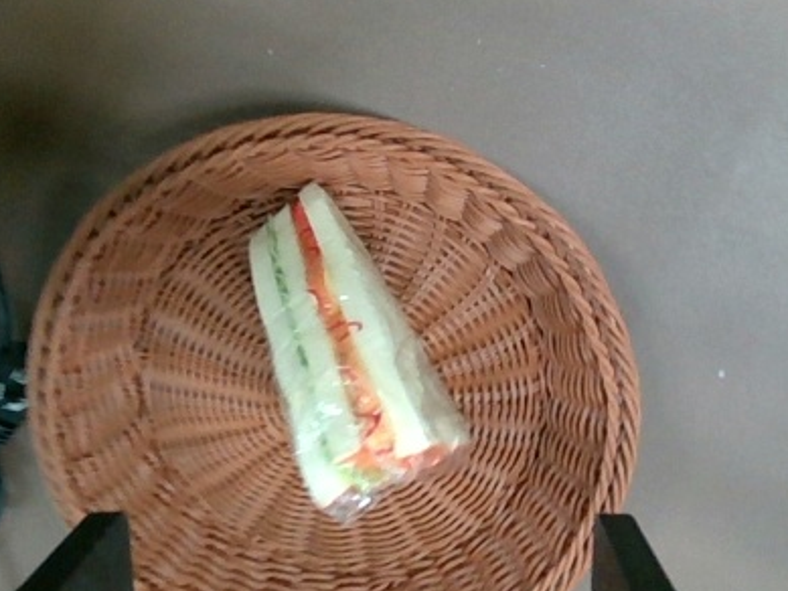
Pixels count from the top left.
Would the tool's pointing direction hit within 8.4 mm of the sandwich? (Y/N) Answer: N
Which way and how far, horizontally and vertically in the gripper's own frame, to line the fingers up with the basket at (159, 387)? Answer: 128 mm to the left; 50 mm down
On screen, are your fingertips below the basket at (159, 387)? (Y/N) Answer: Y
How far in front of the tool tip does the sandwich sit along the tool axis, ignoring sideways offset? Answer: 153 mm
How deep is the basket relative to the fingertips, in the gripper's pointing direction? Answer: 248 mm
